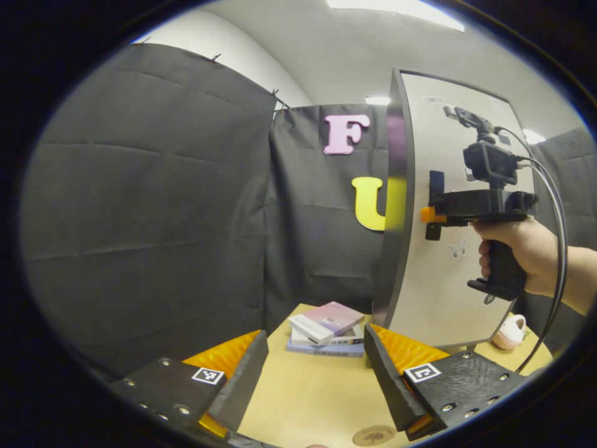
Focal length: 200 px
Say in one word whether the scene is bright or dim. Bright
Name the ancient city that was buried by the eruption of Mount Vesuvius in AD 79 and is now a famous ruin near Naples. Pompeii
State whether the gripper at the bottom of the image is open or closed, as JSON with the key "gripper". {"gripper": "open"}
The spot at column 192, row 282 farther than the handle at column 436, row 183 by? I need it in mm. 495mm.
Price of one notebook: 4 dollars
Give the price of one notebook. 4 dollars
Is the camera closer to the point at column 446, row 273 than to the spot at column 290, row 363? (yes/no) Yes.
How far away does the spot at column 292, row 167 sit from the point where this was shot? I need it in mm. 1200mm.
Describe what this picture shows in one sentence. A fisheye view past two gripper jaws shows a light wooden table with a small stack of books or boxes, dark curtains with the letters F and U on them, and a hand holding another gripper device against a white panel.
